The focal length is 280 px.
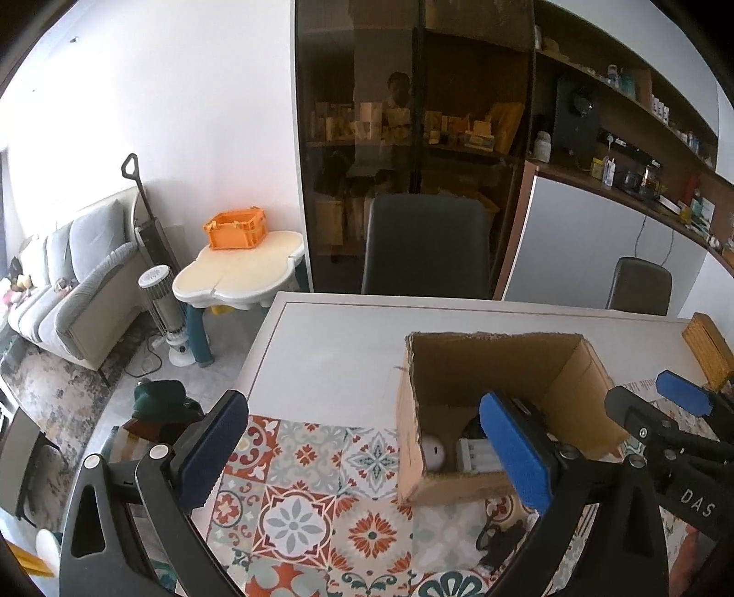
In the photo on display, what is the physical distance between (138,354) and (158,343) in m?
0.160

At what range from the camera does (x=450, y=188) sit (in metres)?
1.027

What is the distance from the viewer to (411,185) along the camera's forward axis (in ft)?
3.177

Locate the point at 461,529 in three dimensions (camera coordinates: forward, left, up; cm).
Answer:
(24.3, -11.4, -25.4)

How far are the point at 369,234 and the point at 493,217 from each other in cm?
62.2

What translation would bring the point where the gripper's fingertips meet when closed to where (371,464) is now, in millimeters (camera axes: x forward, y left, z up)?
(187, -10, -157)

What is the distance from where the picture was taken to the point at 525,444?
0.228ft

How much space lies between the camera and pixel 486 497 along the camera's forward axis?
25.5 centimetres

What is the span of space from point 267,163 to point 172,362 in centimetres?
119.5

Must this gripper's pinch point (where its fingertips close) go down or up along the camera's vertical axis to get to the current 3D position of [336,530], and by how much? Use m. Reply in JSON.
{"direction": "down", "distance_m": 0.214}

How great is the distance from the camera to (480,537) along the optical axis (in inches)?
8.83

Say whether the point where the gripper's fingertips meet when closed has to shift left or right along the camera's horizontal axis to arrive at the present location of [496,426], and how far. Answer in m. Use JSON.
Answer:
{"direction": "right", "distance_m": 0.049}

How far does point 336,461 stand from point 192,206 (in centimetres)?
164.3

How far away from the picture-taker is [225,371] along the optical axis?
1.315 m

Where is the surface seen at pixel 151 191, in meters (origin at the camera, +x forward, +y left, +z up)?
(1.288, 1.349, 0.767)

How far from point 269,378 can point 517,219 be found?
39.56 inches

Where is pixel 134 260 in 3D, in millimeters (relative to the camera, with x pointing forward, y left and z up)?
(1295, 1421, 322)

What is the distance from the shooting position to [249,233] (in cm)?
123.4

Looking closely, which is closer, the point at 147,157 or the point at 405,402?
the point at 405,402

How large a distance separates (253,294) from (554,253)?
1182mm

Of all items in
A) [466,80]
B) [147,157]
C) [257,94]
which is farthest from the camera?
[147,157]

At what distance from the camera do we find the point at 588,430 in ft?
0.773

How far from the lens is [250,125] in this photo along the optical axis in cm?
108.6

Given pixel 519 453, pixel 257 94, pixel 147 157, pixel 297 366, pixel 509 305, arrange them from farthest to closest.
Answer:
pixel 147 157 > pixel 257 94 > pixel 509 305 > pixel 297 366 > pixel 519 453

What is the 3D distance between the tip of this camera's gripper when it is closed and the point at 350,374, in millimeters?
307

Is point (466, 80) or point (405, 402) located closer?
point (405, 402)

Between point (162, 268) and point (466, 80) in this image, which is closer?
point (466, 80)
